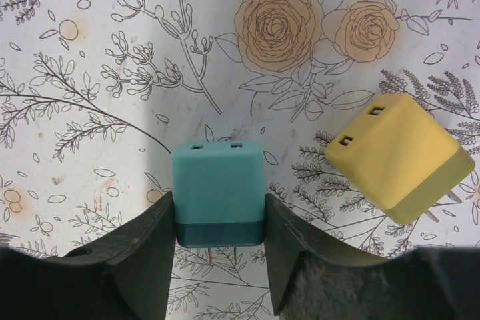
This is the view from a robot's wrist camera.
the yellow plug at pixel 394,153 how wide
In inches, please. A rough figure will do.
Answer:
roughly 2 inches
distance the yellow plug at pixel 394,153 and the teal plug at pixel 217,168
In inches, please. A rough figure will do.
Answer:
I'd say 3 inches.
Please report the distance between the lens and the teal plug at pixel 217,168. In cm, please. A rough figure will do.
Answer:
The depth is 12 centimetres.
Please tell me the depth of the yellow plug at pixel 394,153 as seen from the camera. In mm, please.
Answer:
Depth: 118 millimetres.
